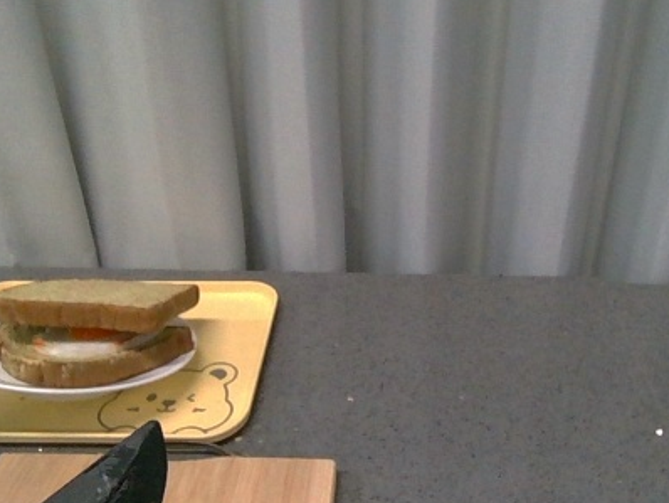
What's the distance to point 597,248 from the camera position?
73.1 cm
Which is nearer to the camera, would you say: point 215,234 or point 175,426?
Point 175,426
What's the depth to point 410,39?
63.6 cm
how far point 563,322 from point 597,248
14.1 cm
